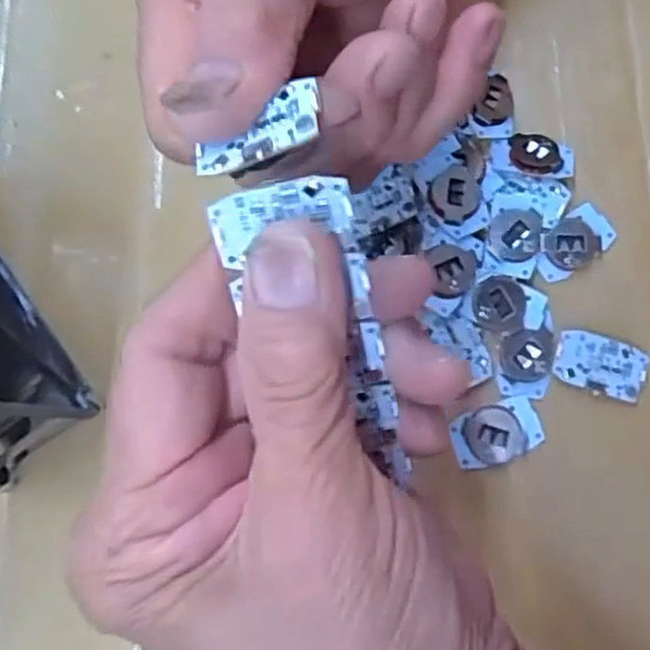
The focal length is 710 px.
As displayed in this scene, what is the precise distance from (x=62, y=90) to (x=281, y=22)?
16.2cm

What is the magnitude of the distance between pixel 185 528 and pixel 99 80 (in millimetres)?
194

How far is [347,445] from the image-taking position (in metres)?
0.150

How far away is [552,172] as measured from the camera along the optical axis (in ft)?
0.771

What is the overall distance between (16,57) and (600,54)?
229mm

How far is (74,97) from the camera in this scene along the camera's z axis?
287mm

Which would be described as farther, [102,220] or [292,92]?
[102,220]

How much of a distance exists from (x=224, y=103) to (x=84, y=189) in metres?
0.148

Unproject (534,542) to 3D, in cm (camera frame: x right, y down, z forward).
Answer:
(8.1, 8.1, 27.8)

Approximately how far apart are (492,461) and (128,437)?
121mm

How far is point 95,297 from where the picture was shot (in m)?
0.282

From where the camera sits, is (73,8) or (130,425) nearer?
(130,425)

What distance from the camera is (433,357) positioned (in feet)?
0.543

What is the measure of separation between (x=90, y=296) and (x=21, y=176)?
5.4 centimetres

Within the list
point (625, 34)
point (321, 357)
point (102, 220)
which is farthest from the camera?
point (102, 220)

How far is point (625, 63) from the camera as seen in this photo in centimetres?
24.5

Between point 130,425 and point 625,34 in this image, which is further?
point 625,34

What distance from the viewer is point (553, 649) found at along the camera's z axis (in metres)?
0.252

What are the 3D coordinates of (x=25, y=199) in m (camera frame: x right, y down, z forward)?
(-0.110, -0.050, 0.287)

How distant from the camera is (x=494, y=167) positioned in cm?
24.1

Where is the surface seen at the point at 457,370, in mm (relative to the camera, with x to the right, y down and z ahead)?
(31, 10, 164)

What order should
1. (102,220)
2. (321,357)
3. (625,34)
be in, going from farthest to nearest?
(102,220)
(625,34)
(321,357)

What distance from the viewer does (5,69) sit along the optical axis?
0.295 meters
